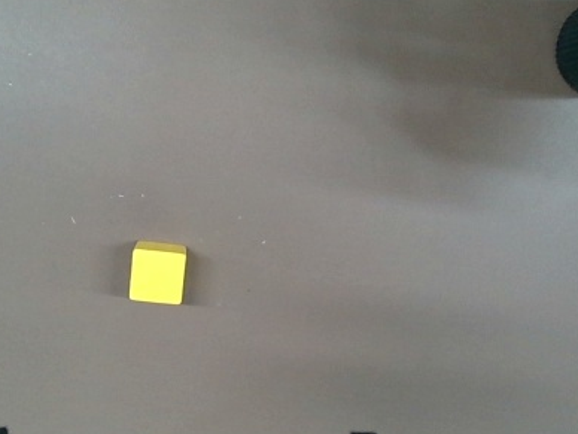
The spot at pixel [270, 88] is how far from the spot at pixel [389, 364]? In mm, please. Estimated: 315 millimetres.
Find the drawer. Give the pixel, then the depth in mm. I don't see the drawer anywhere in the frame.
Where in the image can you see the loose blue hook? I don't see the loose blue hook anywhere in the frame.
